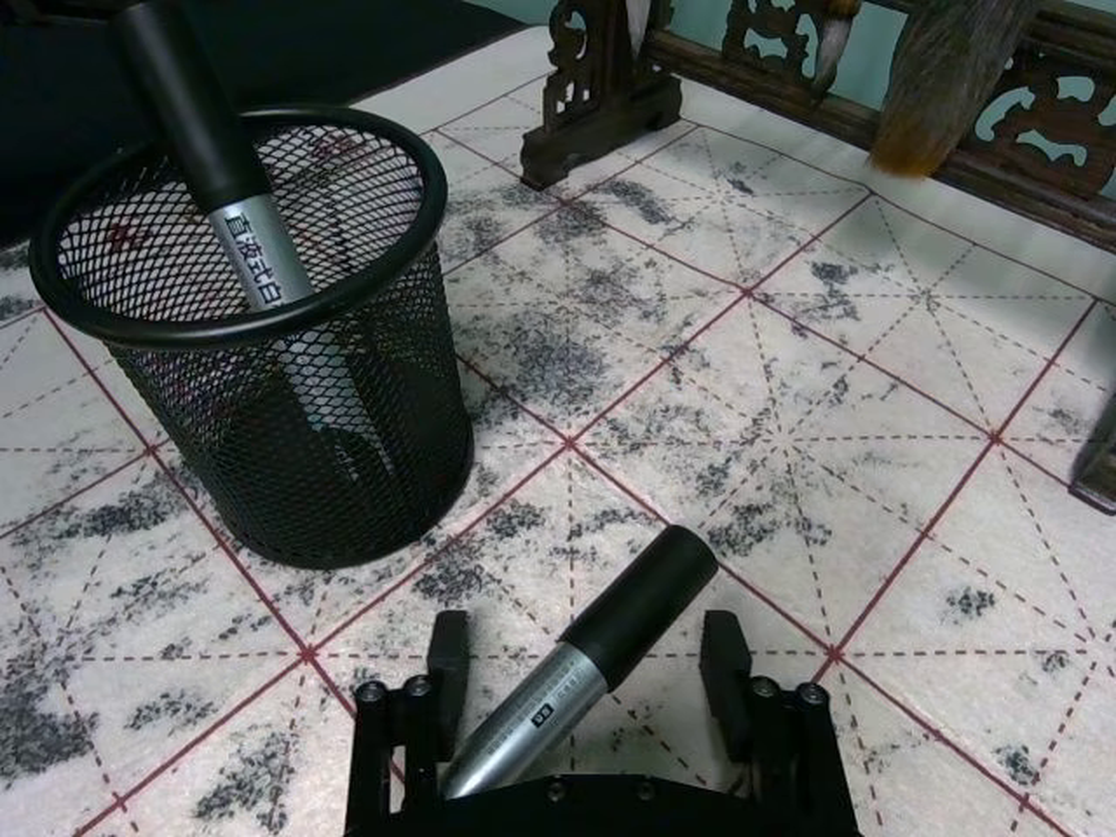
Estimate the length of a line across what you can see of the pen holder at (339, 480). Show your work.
Physical size ≈ 7.4 cm
Opposite edges: (115, 358), (448, 324)
Apparent size = √((448 - 115)² + (358 - 324)²) = 335 px
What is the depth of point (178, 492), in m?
0.219
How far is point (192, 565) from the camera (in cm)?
20.2
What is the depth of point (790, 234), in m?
0.297
